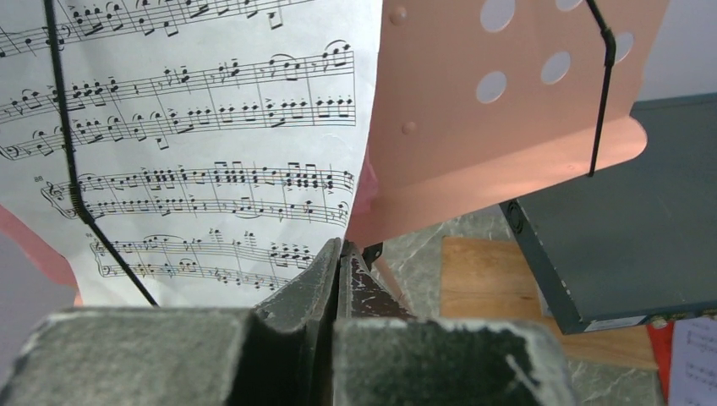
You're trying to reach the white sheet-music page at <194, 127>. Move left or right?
left
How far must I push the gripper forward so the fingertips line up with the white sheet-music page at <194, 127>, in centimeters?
6.1 cm
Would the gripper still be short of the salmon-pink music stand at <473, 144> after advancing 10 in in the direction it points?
no
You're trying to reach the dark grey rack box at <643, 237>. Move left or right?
right
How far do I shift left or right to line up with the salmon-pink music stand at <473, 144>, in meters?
0.081 m to the right
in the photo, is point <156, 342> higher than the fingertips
no
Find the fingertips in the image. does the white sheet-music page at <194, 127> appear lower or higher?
higher
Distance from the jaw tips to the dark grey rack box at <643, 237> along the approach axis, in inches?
4.7 in
